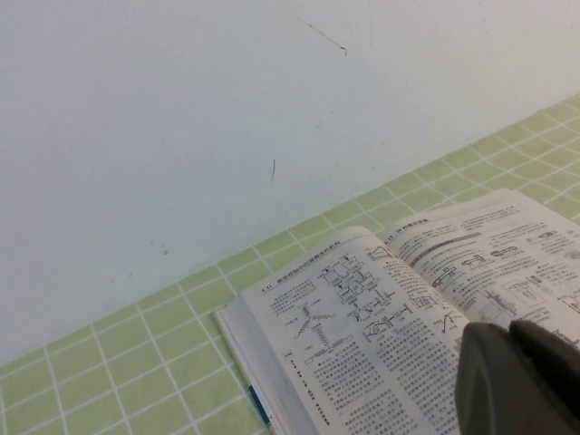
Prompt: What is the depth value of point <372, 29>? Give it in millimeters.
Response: 604 mm

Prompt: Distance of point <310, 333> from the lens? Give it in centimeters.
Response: 52.2 cm

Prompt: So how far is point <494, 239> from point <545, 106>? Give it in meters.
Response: 0.342 m

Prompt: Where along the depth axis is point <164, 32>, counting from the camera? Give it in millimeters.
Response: 494 mm

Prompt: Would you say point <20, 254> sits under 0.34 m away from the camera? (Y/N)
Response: N

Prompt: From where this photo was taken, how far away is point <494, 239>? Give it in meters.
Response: 0.593 m

